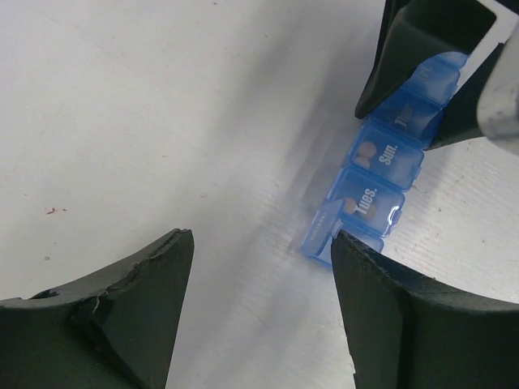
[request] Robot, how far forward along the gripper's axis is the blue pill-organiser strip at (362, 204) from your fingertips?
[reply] around 1.1 in
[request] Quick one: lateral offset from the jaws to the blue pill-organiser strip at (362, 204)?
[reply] right 2.2 in
